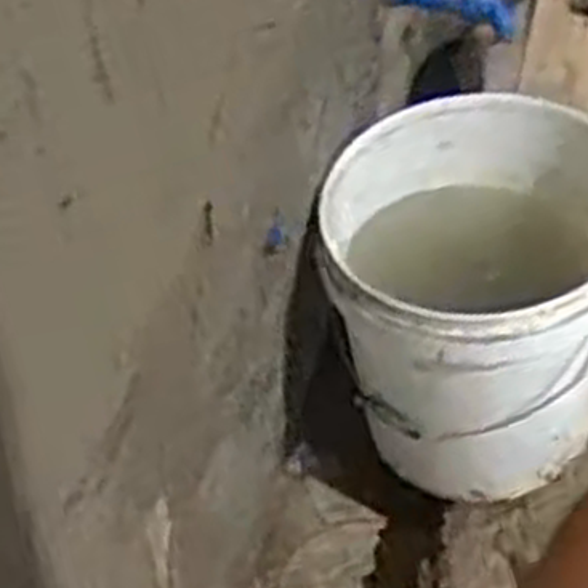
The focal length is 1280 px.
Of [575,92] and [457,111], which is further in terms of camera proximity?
[575,92]

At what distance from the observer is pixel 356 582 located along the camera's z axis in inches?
55.22

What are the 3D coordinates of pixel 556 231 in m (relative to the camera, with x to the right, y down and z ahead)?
(0.272, -0.064, 1.339)

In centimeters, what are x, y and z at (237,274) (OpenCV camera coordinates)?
(-4.4, -1.4, 100.7)

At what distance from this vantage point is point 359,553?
4.681ft

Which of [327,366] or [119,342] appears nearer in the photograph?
[119,342]

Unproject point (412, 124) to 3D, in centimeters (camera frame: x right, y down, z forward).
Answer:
(11.5, -16.3, 126.1)

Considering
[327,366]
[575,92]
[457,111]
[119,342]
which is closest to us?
[119,342]

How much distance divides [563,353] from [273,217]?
0.995 ft

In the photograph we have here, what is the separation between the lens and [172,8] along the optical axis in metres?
0.722

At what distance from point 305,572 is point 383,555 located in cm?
9.0

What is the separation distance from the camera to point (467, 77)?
5.096 feet

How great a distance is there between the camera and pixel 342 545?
143.3 cm

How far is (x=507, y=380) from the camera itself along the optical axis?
116.4cm

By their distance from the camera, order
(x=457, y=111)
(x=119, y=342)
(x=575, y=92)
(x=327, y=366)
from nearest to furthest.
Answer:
1. (x=119, y=342)
2. (x=457, y=111)
3. (x=575, y=92)
4. (x=327, y=366)

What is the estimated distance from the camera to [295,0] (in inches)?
37.77

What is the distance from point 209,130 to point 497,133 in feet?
1.723

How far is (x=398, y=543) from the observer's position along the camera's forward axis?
1.406 m

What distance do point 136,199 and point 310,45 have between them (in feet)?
1.024

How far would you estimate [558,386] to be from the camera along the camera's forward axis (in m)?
1.184

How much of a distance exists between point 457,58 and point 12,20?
1.113m

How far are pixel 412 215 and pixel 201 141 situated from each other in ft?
1.652
